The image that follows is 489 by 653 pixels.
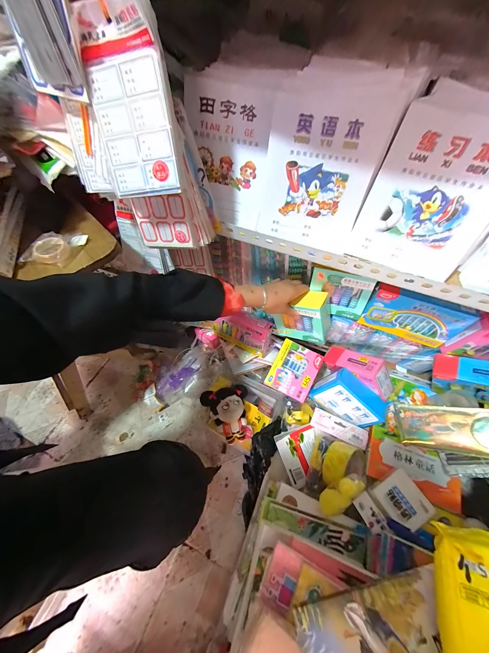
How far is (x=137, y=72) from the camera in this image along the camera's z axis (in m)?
0.239

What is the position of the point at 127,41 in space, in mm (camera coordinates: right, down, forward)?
(-120, -293, 228)

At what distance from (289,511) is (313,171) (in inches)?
23.07

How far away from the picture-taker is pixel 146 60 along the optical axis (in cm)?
23.3

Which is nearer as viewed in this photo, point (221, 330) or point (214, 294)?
point (214, 294)

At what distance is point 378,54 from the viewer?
11.90 inches

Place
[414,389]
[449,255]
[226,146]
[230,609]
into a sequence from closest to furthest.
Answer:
[449,255] → [226,146] → [230,609] → [414,389]

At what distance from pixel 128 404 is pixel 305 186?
0.764 metres

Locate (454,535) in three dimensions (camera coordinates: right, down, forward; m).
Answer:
(0.246, 0.244, 0.264)

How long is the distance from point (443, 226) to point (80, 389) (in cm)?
82.8

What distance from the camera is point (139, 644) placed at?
475mm

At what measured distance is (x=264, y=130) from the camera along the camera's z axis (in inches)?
12.98

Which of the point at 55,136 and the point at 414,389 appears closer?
the point at 55,136

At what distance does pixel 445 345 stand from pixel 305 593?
488 millimetres

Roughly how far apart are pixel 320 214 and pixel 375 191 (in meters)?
0.080

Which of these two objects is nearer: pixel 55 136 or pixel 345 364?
pixel 55 136

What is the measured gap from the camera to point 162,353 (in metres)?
0.812

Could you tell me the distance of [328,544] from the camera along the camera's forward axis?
15.61 inches

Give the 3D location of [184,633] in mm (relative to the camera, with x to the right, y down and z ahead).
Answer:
(-129, 654, 482)

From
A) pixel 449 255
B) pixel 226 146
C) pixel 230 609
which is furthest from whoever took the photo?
pixel 230 609

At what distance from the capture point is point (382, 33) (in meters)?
0.284

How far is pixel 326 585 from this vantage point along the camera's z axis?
31.2 cm

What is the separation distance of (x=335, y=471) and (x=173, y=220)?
0.538 meters
